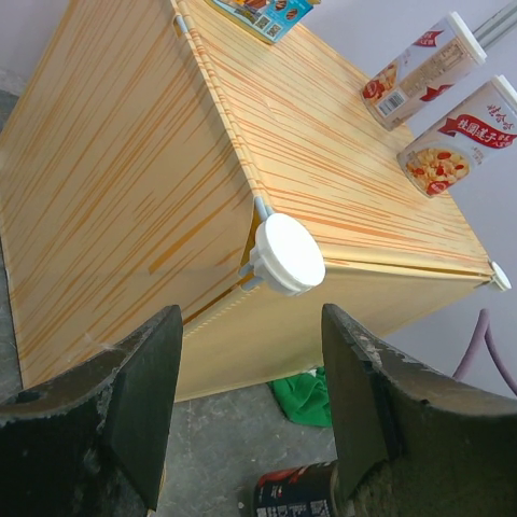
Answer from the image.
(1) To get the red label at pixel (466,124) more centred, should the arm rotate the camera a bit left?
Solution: no
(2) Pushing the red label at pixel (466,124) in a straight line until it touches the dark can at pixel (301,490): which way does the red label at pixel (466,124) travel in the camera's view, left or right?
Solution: left
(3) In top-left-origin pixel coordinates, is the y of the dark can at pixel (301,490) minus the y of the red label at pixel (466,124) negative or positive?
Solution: positive
